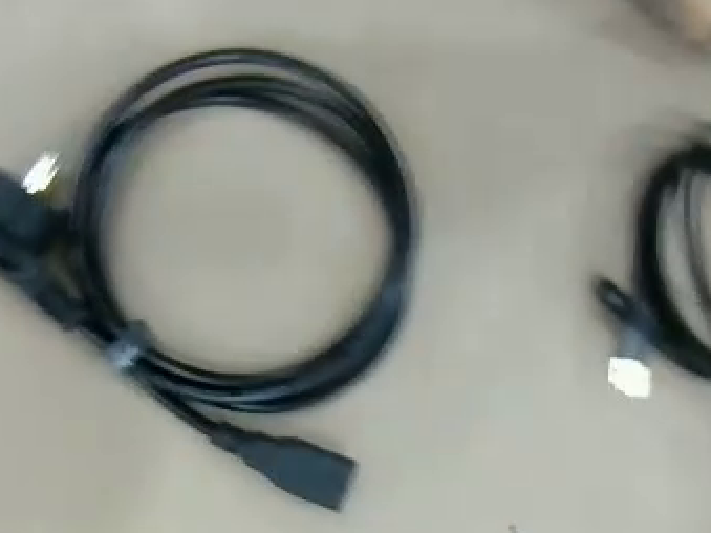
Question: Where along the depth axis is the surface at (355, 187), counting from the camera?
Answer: approximately 34.0 cm

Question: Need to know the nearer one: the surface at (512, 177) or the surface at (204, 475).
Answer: the surface at (204, 475)

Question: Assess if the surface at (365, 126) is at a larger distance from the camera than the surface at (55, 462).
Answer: yes

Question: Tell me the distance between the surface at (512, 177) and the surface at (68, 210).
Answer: approximately 20.6 cm

